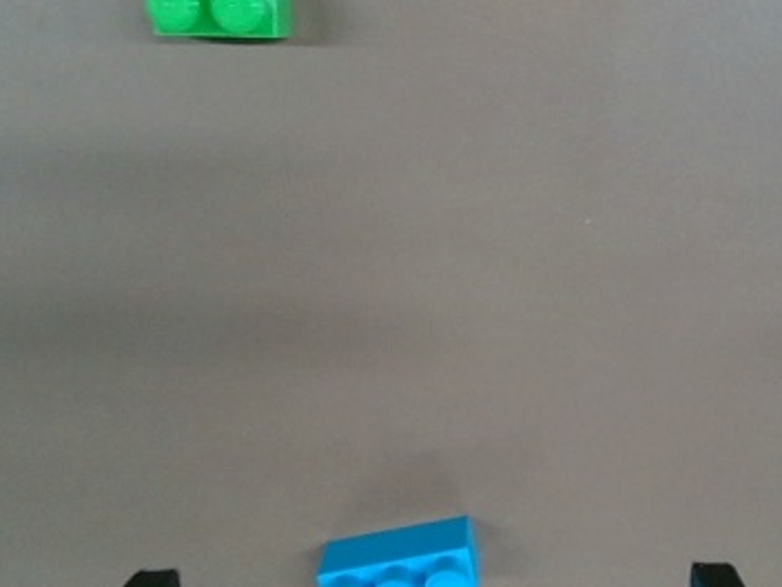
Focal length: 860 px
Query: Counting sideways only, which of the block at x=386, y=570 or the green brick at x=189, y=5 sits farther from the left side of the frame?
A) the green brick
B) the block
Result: B) the block
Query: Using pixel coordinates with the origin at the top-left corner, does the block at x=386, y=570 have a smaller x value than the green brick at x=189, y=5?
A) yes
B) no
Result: B) no
